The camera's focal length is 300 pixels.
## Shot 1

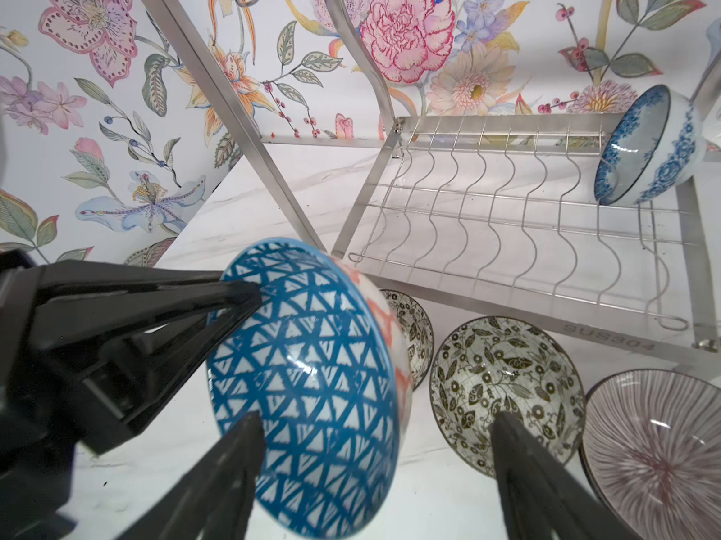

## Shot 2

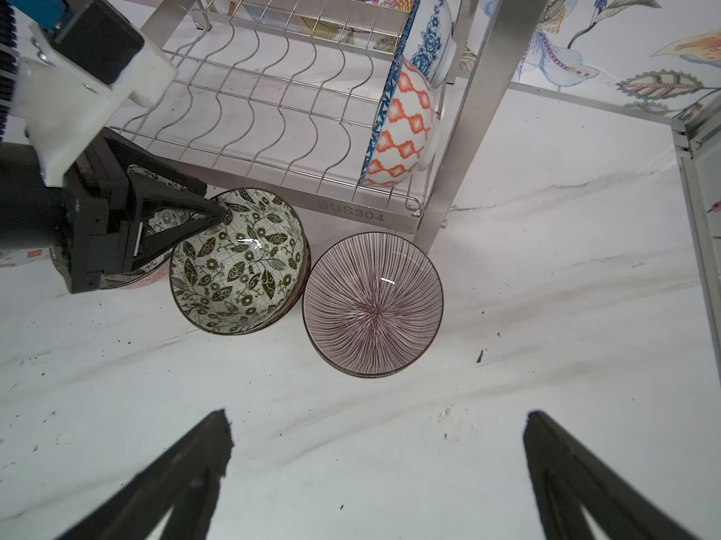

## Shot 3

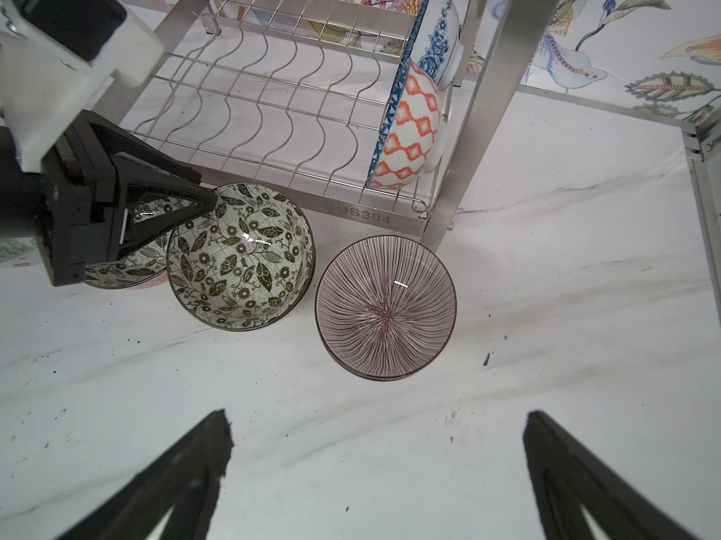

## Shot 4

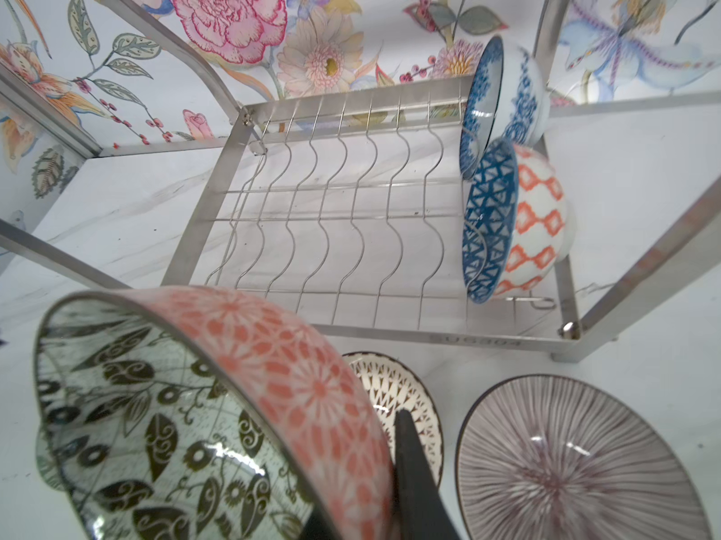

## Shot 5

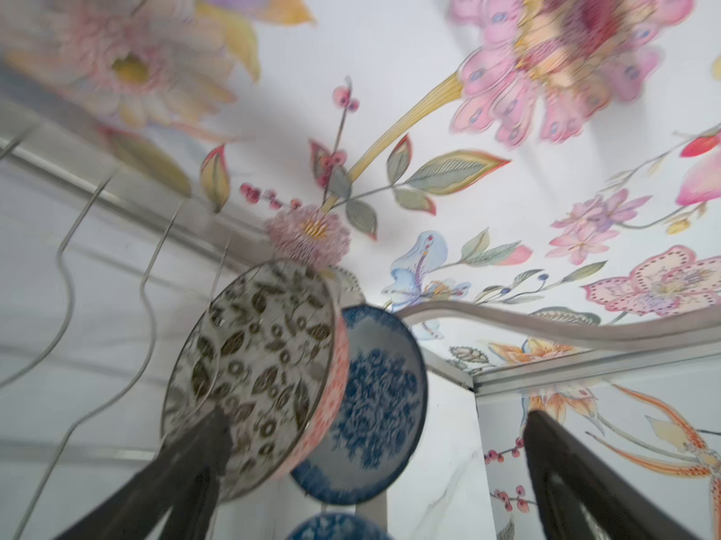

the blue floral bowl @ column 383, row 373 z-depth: 246 millimetres
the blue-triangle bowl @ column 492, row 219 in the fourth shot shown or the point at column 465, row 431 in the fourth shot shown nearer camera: The point at column 465, row 431 in the fourth shot shown
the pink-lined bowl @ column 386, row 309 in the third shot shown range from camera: 285 millimetres
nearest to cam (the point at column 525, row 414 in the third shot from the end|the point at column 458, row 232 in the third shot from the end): The point at column 525, row 414 in the third shot from the end
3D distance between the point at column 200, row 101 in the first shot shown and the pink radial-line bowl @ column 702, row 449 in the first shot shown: 896 millimetres
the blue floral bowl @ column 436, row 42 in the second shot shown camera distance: 287 millimetres
